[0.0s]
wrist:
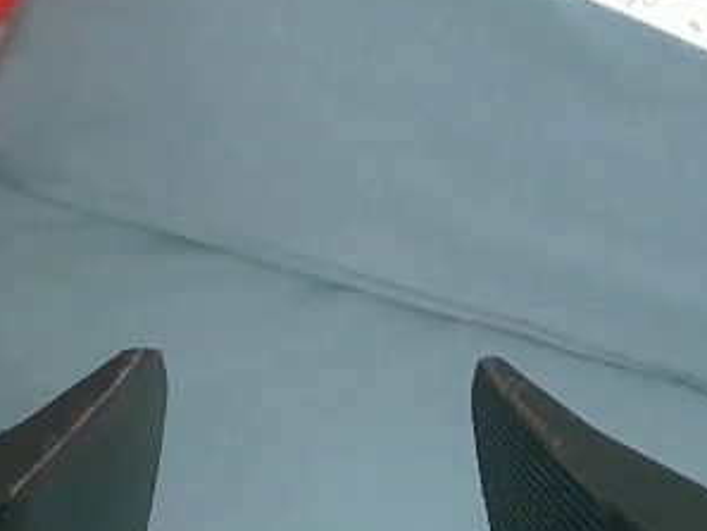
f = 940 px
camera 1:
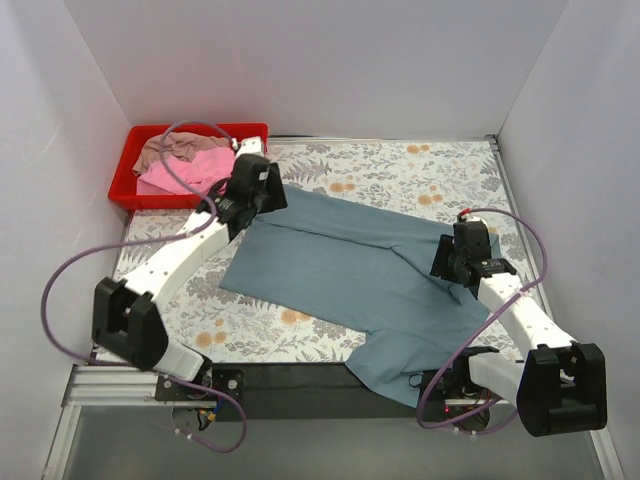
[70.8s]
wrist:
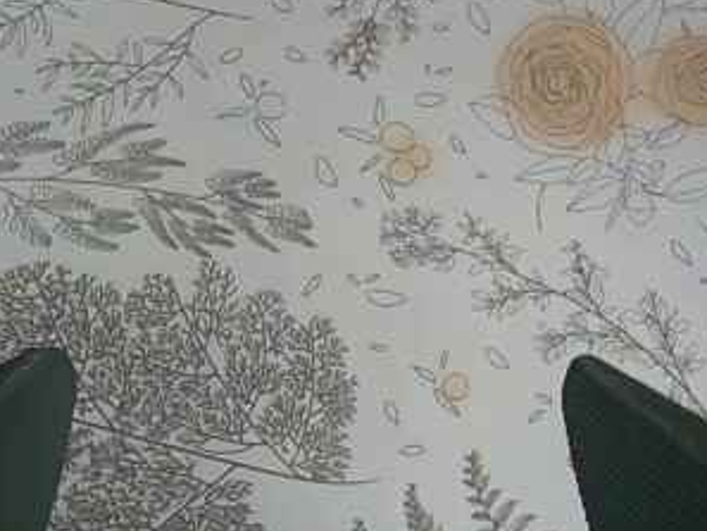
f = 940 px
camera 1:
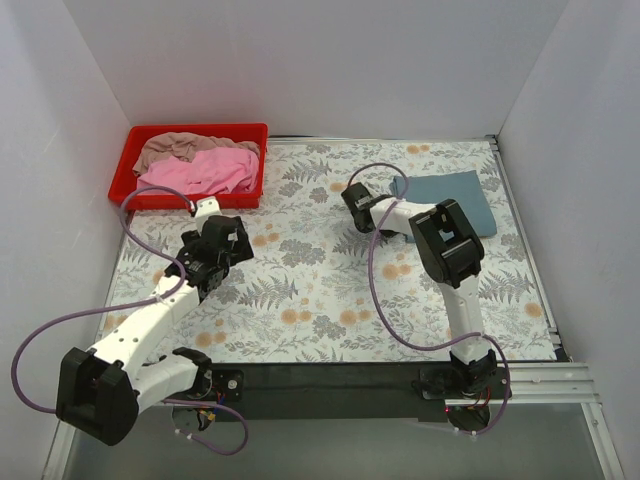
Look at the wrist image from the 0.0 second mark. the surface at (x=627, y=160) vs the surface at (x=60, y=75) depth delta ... 5.5 centimetres
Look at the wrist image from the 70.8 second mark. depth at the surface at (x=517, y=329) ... 26.7 centimetres
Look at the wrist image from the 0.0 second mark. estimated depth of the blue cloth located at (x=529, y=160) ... 36.3 centimetres
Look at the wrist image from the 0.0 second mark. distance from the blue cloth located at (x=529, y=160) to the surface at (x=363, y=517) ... 14.9 centimetres
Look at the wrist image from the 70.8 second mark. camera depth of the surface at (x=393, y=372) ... 26.2 centimetres
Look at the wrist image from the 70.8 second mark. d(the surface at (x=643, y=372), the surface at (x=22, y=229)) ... 17.9 centimetres
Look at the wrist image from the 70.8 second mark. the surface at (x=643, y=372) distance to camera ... 27.1 centimetres
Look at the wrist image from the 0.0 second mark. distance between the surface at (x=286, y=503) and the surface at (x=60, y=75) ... 17.0 centimetres
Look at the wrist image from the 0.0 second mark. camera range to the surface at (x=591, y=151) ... 37.0 centimetres
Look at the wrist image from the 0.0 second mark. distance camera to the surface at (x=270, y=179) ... 33.6 centimetres
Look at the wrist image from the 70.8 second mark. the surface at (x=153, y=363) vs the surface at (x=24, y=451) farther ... The surface at (x=153, y=363)
